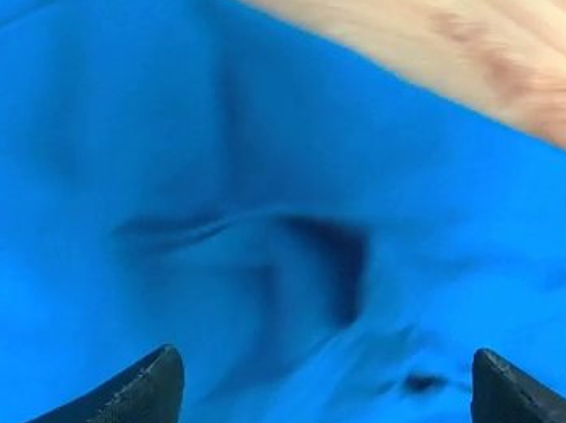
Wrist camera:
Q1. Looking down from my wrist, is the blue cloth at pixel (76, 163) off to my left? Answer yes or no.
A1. yes

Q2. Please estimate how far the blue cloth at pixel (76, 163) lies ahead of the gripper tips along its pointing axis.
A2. approx. 2.4 in

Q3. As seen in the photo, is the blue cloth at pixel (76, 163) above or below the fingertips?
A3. above

